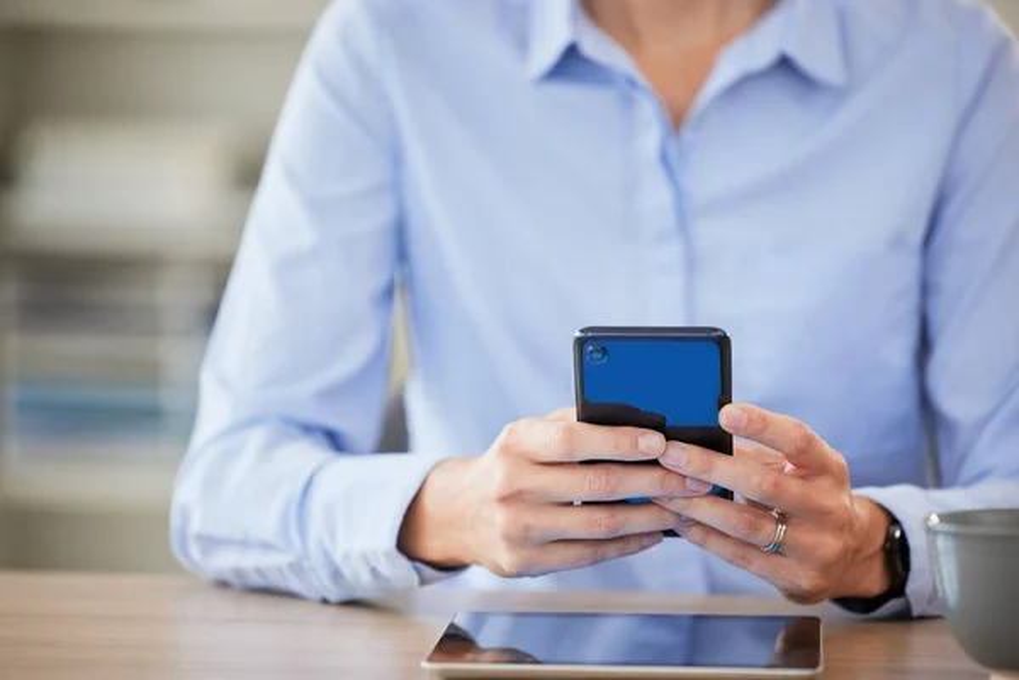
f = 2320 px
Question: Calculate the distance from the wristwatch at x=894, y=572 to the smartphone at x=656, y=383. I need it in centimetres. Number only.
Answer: 19.3

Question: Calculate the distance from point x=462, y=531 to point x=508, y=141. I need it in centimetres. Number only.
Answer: 31.9

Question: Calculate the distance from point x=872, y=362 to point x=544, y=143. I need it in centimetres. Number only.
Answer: 23.8

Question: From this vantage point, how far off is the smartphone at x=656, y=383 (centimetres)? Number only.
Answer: 107.4

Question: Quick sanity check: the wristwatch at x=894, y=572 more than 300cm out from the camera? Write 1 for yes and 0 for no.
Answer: 0

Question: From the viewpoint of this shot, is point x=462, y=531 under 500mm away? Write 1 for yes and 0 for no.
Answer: 0

